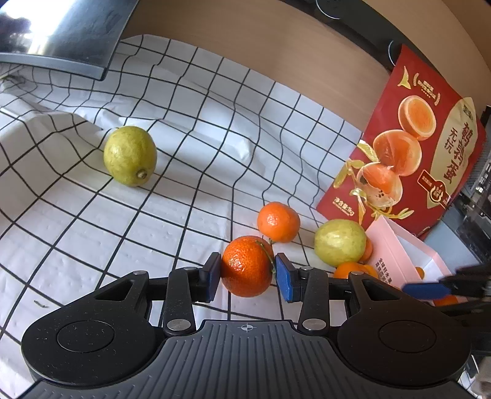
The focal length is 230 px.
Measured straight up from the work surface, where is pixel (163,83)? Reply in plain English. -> Its height is 9 cm.
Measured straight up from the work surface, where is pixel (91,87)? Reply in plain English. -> Its height is 5 cm.
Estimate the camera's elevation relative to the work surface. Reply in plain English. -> The camera is at 14 cm.
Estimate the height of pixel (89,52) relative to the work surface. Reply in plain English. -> It's 12 cm up.
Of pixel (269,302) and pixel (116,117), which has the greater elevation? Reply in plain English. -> It's pixel (116,117).
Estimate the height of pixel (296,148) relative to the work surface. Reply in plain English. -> It's 7 cm up.
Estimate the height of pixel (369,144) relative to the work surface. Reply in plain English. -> Its height is 15 cm.
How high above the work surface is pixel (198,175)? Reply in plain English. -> It's 0 cm up.
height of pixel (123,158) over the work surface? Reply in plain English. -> Its height is 4 cm.
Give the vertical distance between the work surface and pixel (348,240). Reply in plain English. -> Its height is 5 cm.
